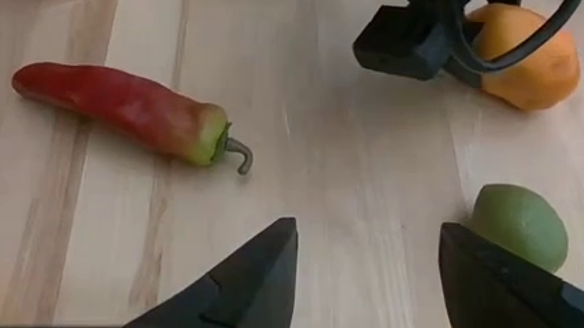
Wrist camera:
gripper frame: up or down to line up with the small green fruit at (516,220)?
Down
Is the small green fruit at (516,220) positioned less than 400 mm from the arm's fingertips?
Yes
